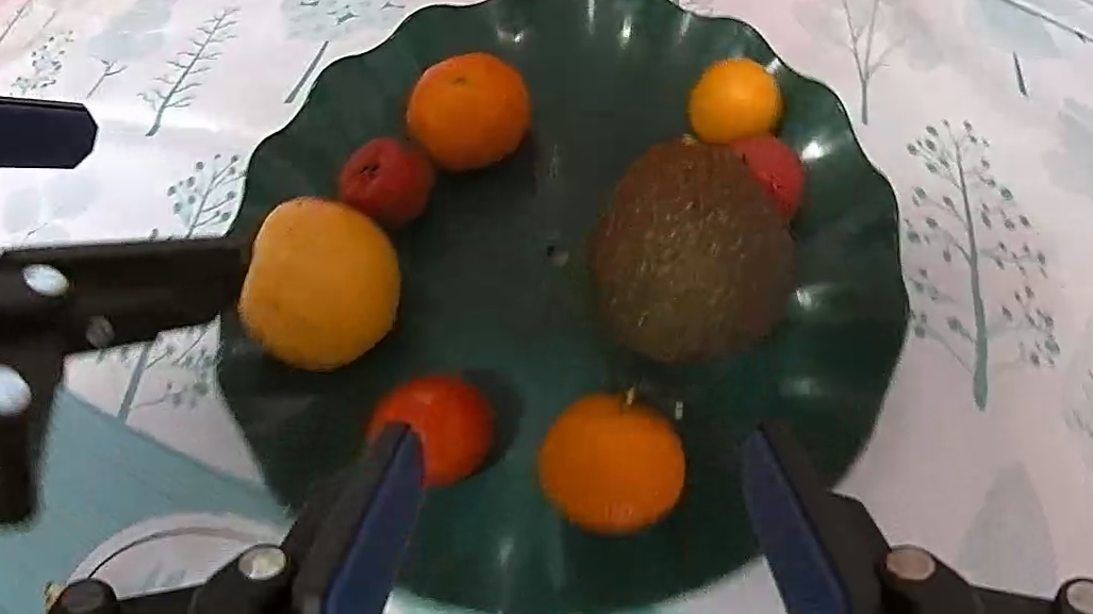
Query: To swap the places of the brown kiwi and the red tomato @ [442, 408], which way in the image must the red tomato @ [442, 408] move, left or right? Format: JSON
Result: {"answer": "right"}
Query: To crop the brown kiwi out of the photo while keeping the red tomato @ [442, 408], which edge should you trim from: bottom or top? Format: JSON
Result: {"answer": "top"}
Query: Camera's view: is leftward or rightward the way to push the red tomato @ [442, 408] so it ends up touching the brown kiwi? Format: JSON
Result: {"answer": "rightward"}
